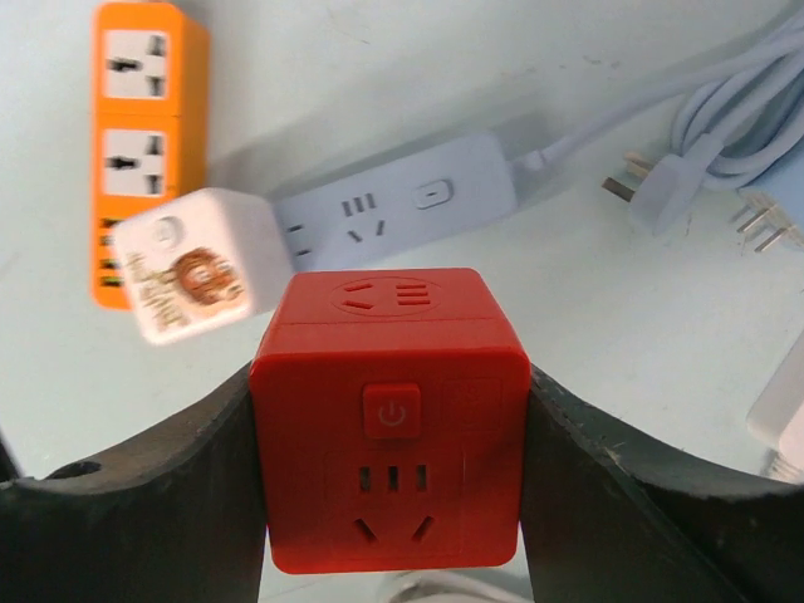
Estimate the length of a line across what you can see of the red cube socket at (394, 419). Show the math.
Actual span ≈ 5.6 cm
Opposite edges: (256, 425), (524, 415)
Apparent span = sqrt((524 - 256)^2 + (425 - 415)^2) = 268 px
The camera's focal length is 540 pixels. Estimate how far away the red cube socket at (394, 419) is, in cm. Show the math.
Depth = focal length * actual span / apparent span = 540 * 5.6 / 268 = 11.3 cm
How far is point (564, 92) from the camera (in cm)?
27.6
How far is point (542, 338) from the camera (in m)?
0.29
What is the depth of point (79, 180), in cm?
32.0
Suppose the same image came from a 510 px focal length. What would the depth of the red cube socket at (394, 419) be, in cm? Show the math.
Depth = focal length * actual span / apparent span = 510 * 5.6 / 268 = 10.7 cm
